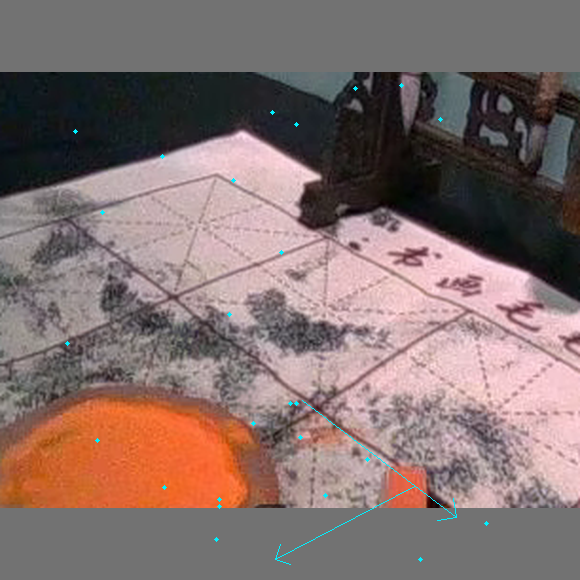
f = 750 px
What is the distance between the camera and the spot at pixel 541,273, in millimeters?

383

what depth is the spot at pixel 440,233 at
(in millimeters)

419

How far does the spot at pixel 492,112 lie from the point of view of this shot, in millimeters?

359

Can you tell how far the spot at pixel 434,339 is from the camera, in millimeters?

330

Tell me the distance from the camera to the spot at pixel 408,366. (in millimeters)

316

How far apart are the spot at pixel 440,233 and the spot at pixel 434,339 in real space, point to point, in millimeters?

106

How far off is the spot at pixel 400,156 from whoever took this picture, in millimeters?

421

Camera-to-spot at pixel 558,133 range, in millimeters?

449

